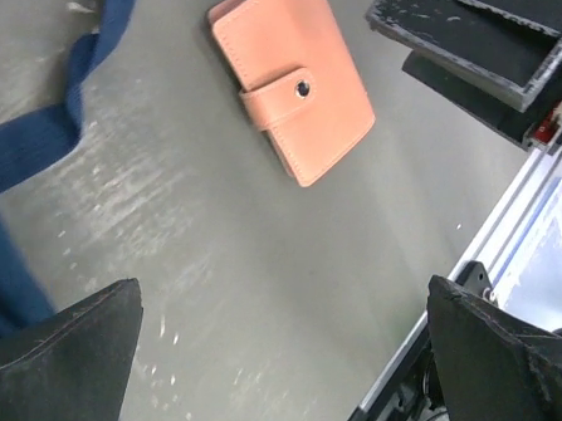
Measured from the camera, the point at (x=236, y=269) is 278 millimeters away.
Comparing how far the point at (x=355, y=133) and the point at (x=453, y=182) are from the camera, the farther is the point at (x=453, y=182).
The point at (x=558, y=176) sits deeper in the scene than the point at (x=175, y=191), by 300 millimeters.
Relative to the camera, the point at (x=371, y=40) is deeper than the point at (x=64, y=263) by 118 millimeters.
